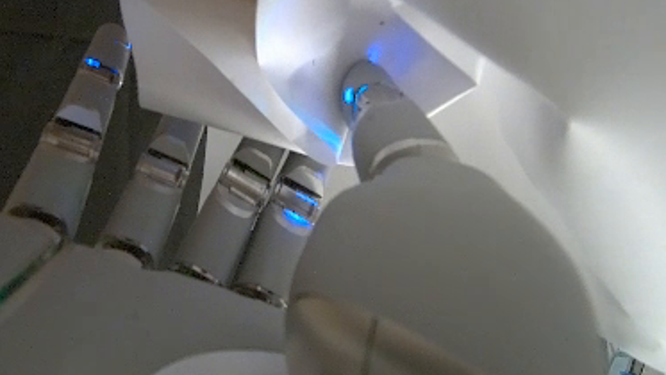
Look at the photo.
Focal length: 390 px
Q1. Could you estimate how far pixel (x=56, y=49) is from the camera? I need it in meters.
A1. 0.563m.

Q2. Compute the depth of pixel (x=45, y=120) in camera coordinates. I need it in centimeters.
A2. 59.2cm.

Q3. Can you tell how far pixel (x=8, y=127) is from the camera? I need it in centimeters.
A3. 57.7cm.

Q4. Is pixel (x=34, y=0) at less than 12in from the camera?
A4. No.

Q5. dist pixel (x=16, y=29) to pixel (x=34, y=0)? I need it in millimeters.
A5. 52mm.

